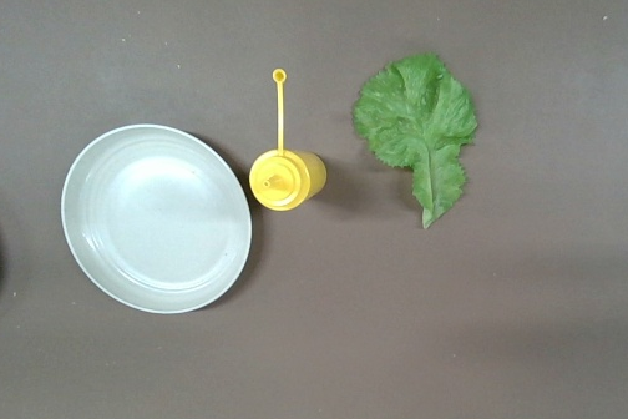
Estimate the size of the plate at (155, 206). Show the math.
Real size ≈ 19.7 cm
Edges: (62, 218), (251, 218)
Size in the image = 251 - 62 = 189 px
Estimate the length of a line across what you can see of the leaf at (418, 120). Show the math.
Real size ≈ 14.1 cm
Edges: (383, 70), (463, 184)
Size in the image = √((463 - 383)² + (184 - 70)²) = 139 px
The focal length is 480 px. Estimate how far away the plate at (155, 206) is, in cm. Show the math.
Distance = focal length · real size / size in the image = 480 · 19.7 / 189 = 50.0 cm
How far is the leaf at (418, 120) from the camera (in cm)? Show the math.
Distance = focal length · real size / size in the image = 480 · 14.1 / 139 = 48.7 cm
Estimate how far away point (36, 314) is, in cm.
55.2
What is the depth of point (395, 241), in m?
0.532
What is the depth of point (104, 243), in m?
0.520
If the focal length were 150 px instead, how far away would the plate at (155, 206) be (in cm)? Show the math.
Distance = focal length · real size / size in the image = 150 · 19.7 / 189 = 15.6 cm
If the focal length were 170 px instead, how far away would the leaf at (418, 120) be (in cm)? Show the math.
Distance = focal length · real size / size in the image = 170 · 14.1 / 139 = 17.2 cm
